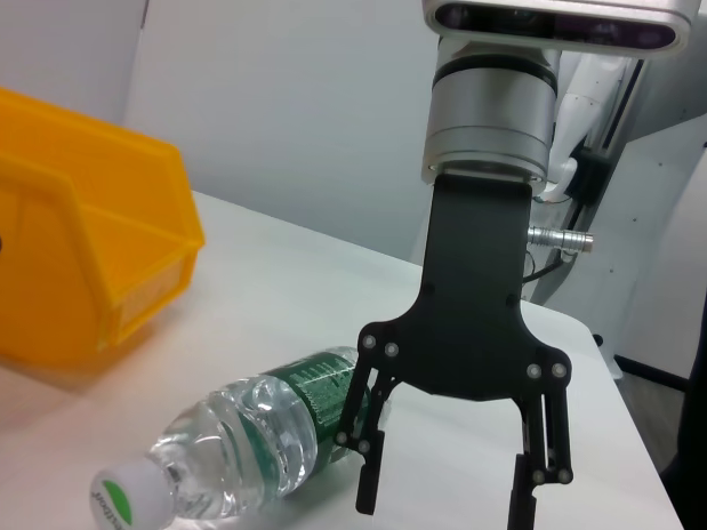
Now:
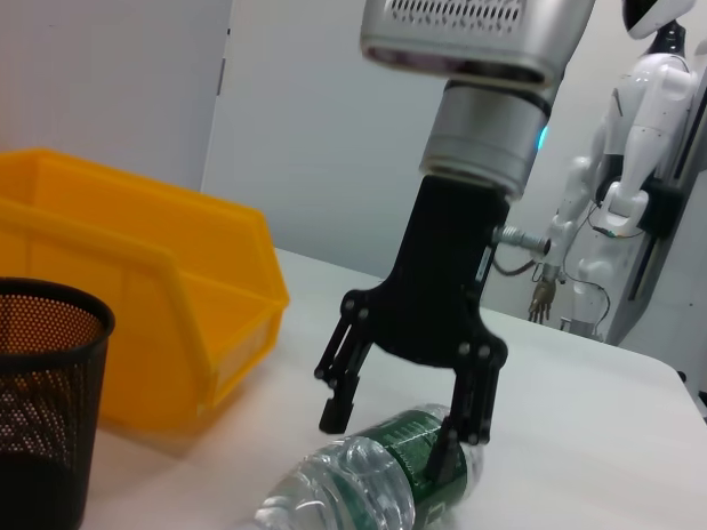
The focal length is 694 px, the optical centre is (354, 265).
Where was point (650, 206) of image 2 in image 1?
[578, 173]
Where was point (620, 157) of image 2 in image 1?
[554, 124]
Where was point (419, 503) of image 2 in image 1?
[322, 441]
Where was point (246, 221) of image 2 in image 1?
[160, 155]
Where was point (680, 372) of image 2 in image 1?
[595, 335]
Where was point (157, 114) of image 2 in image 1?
[73, 42]
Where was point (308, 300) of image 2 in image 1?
[231, 246]
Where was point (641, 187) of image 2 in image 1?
[570, 155]
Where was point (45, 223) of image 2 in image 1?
out of view
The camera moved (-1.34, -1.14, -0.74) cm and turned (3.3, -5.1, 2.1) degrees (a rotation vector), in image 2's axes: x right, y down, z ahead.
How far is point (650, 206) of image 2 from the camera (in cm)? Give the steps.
In image 1: (578, 173)
Lens distortion: small
Without the rotation = (578, 173) rotated by (-3.3, 5.1, -2.1) degrees = (644, 202)
Disparity in x = 644 - 650 = -6 px, too small to triangulate
Depth: about 188.0 cm
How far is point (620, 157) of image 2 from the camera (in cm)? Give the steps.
In image 1: (554, 124)
Lens distortion: small
Without the rotation = (554, 124) rotated by (-3.3, 5.1, -2.1) degrees = (616, 153)
Disparity in x = 616 - 620 = -4 px, too small to triangulate
Depth: about 203.8 cm
